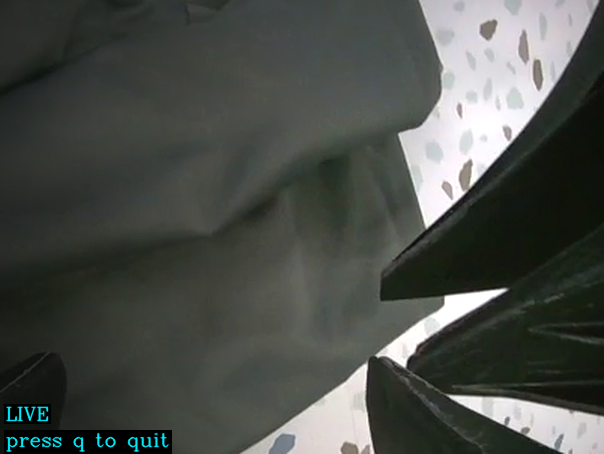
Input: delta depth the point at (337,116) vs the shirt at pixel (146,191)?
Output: 32 mm
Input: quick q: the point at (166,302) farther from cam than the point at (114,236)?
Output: yes
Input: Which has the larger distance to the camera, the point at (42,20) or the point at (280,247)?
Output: the point at (280,247)
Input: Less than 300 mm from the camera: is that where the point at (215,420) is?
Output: yes
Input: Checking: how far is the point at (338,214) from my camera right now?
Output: 270 mm
